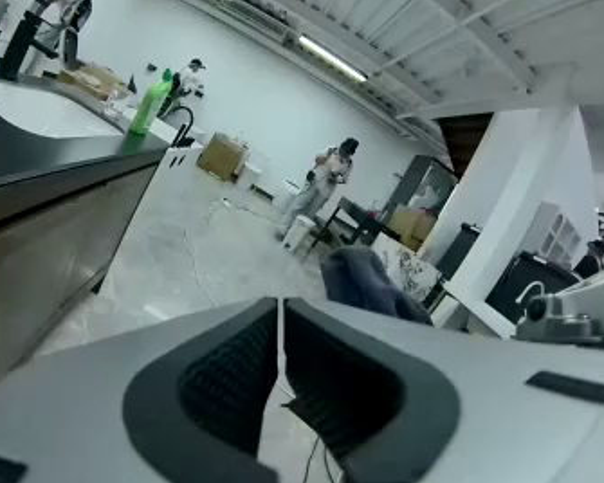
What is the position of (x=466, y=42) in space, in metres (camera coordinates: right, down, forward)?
(1.756, -1.891, 2.088)

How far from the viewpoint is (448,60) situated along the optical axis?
2535mm

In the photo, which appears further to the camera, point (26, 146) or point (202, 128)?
point (202, 128)

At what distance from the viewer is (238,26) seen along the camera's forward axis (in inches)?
142.06

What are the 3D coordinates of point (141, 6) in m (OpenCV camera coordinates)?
(-2.942, -4.166, 3.228)

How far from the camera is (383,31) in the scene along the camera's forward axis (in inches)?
104.58

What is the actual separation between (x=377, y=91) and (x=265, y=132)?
2.045 m

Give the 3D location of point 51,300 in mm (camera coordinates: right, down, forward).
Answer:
(-629, 193, 556)

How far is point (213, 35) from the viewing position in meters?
3.666

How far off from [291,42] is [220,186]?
278.6cm

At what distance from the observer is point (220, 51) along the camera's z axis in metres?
3.785

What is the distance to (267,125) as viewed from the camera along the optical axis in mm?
4322

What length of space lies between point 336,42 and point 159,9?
11.082 feet

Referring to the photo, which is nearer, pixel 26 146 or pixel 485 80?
pixel 26 146

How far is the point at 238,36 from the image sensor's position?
3737mm

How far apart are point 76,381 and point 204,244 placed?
7.055 feet

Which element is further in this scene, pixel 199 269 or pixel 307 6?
pixel 307 6

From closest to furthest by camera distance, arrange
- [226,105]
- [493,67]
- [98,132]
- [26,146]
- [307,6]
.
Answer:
[26,146] → [98,132] → [493,67] → [307,6] → [226,105]

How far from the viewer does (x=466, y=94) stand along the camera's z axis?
9.158ft

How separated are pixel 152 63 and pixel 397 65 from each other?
415.7 centimetres

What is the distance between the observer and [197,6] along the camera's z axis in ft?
11.019

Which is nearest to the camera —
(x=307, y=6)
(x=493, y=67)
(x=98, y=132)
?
(x=98, y=132)

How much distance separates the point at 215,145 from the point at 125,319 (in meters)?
3.499
